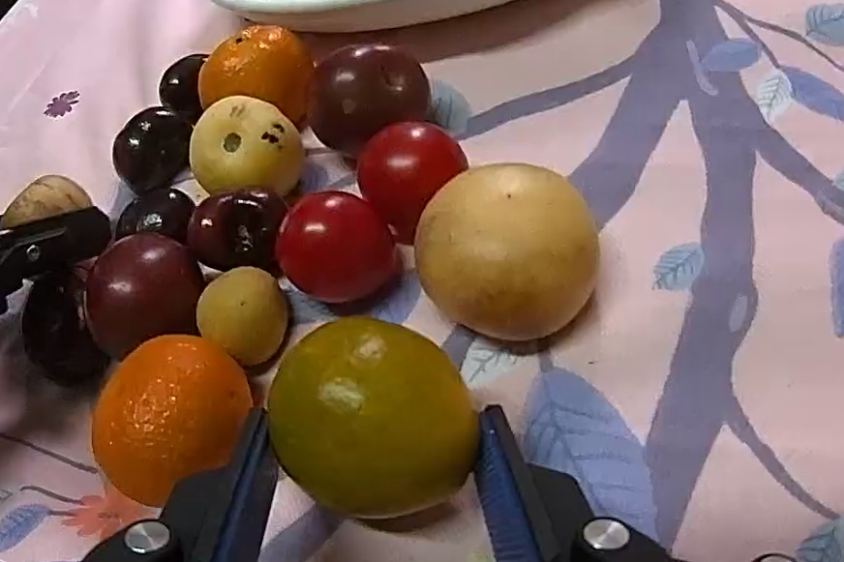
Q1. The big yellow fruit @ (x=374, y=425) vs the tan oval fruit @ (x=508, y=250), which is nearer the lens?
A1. That would be the big yellow fruit.

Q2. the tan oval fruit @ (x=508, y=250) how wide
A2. I'd put it at 4.4 centimetres.

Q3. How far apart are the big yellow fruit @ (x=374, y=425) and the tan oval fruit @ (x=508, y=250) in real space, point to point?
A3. 5.2 centimetres

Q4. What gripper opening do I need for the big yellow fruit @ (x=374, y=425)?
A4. 3.8 centimetres, roughly.

